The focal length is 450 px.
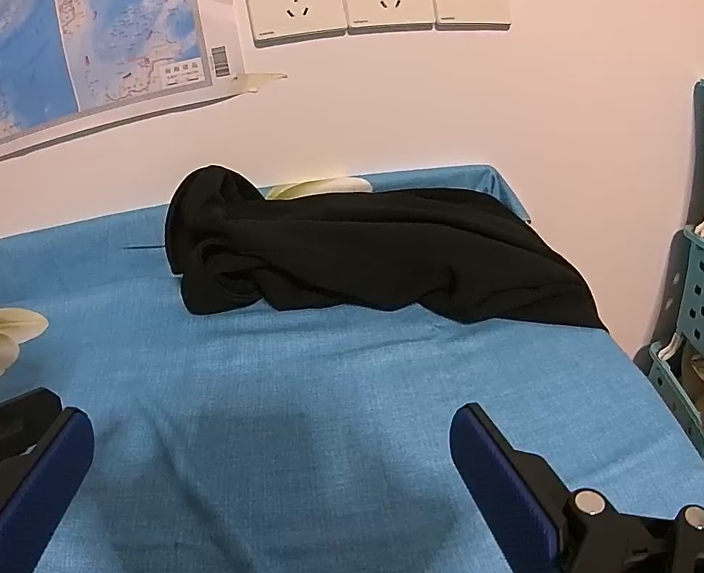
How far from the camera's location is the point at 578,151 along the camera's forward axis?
17.79 inches

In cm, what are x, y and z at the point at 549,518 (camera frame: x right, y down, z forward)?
(3.9, 4.3, 7.1)

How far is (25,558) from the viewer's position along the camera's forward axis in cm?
5.7

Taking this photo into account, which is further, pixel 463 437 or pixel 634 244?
pixel 634 244

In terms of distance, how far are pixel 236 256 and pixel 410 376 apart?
0.146 meters

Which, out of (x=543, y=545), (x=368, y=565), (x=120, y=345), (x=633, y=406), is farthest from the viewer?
(x=120, y=345)

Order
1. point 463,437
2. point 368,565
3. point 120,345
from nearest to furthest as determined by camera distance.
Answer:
point 463,437
point 368,565
point 120,345

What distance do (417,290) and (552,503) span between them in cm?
23.6

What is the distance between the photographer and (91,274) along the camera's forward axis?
0.376 metres

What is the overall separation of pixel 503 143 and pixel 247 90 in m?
0.260

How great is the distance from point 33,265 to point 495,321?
422mm

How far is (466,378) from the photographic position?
9.76 inches

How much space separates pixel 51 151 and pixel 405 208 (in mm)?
337

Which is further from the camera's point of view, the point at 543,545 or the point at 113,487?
the point at 113,487

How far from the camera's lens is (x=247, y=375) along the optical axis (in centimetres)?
26.3

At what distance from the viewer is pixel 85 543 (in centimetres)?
15.6

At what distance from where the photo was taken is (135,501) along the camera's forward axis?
0.598 feet

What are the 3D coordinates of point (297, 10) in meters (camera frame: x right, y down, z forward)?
(-0.038, -0.248, 0.348)

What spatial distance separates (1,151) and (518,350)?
491mm

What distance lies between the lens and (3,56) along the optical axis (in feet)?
0.974

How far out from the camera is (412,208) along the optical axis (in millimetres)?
329

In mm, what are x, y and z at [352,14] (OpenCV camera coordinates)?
(11, -248, 358)

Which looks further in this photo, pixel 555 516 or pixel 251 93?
pixel 251 93
